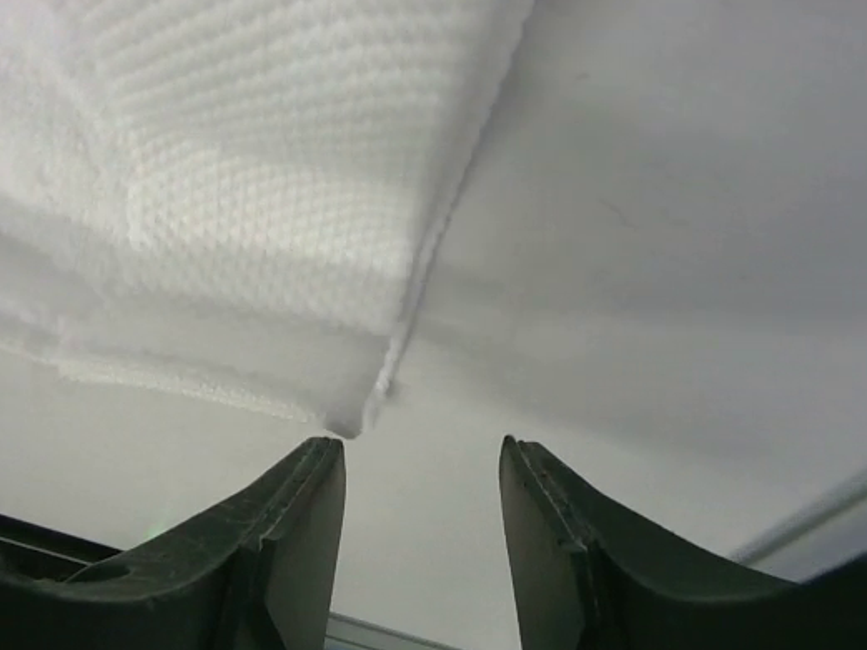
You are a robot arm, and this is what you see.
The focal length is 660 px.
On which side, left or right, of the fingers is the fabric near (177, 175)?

left

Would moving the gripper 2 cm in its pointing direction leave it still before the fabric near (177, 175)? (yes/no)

yes

